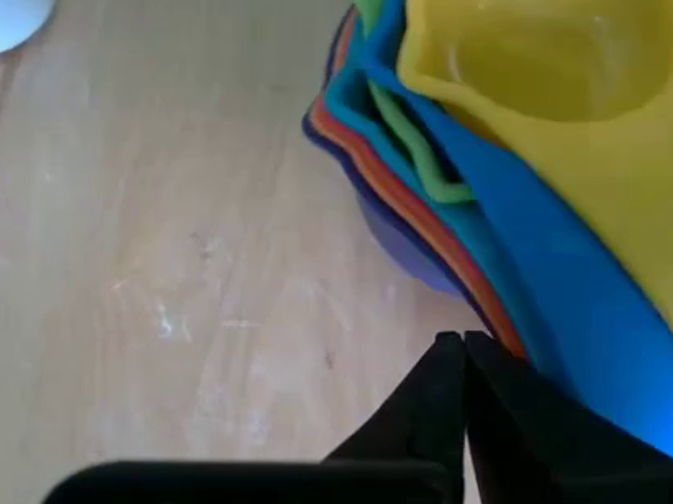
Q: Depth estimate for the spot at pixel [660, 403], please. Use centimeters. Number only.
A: 7.2
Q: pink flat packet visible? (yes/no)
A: no
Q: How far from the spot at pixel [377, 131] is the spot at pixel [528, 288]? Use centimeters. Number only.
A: 4.1
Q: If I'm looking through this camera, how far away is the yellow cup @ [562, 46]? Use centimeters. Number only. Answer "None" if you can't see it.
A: 10.1
